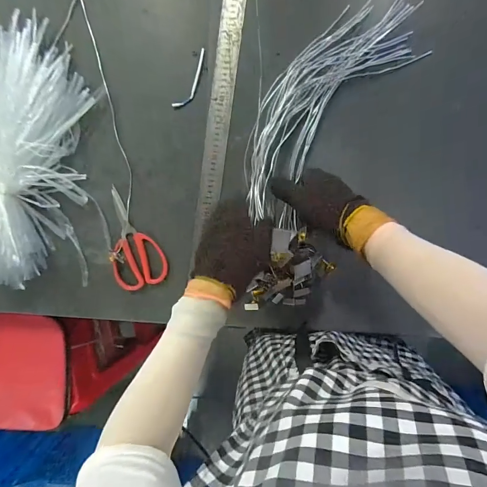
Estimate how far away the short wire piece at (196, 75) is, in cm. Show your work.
Edges: (205, 50), (173, 108)
Actual span ≈ 11.4 cm
Apparent span = √((205 − 173)² + (108 − 50)²) = 66 px
Focal length ≈ 320 px
Distance from the camera = focal length × actual span ÷ apparent span = 320 × 11.4 ÷ 66 = 55.3 cm
